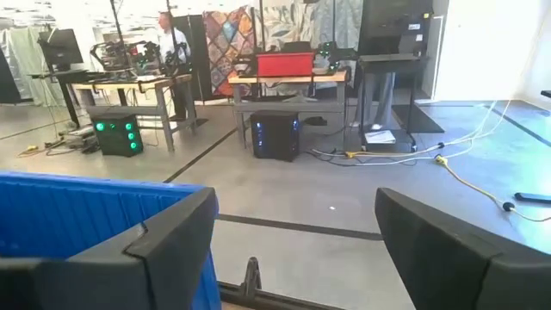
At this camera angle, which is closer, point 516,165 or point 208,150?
point 516,165

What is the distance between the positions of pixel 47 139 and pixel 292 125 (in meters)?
3.406

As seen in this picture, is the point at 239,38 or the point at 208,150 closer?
the point at 208,150

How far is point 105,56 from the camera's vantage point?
347.1cm

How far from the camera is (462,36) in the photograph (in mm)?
4272

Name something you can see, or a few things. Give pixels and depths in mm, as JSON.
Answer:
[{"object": "person", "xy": [165, 35], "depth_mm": 3673}]

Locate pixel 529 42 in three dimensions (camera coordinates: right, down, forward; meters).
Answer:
(3.760, -1.631, 4.061)

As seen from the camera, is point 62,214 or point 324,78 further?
point 324,78

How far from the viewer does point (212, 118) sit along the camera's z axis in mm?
4597

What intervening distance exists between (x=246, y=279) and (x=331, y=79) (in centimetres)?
250.0

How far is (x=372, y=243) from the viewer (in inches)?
68.00

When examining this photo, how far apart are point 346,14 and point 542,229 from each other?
2.680 meters

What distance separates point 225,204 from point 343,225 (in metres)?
0.931

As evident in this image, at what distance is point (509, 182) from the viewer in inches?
89.20

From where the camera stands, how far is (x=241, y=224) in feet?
6.516

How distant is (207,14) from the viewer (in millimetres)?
4964

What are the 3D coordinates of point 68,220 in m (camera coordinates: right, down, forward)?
(-0.328, 0.106, 0.439)

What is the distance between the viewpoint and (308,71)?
8.847 feet
